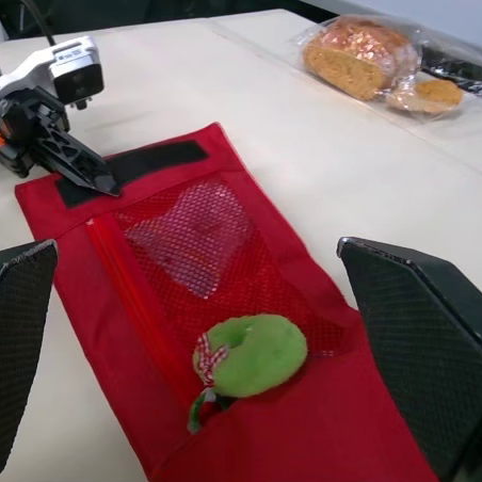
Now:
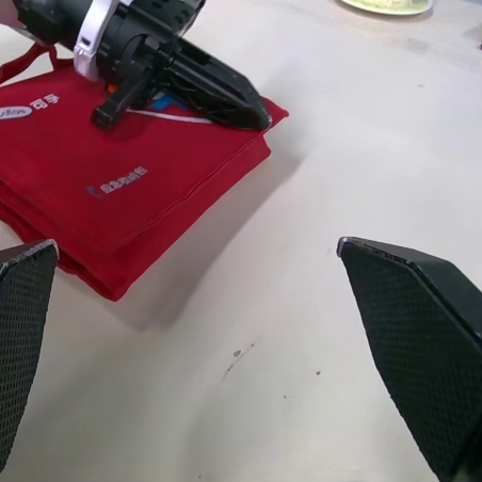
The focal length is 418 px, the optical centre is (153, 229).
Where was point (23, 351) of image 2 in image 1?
on the gripper
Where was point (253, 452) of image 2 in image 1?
out of view
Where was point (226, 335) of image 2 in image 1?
out of view
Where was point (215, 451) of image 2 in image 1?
out of view
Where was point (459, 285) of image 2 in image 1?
on the gripper
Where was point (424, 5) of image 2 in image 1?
out of view
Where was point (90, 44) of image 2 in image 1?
moved
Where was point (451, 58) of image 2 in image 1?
out of view
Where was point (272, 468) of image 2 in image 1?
out of view
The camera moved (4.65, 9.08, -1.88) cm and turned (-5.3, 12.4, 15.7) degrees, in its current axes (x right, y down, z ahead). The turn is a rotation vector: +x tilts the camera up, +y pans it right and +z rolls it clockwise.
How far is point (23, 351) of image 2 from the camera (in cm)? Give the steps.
In image 1: it moves with the camera, so can't triangulate
Depth by eye ≈ 7.9 cm
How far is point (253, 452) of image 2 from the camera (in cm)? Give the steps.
In image 1: out of view, so can't triangulate
Depth by eye ≈ 16.9 cm
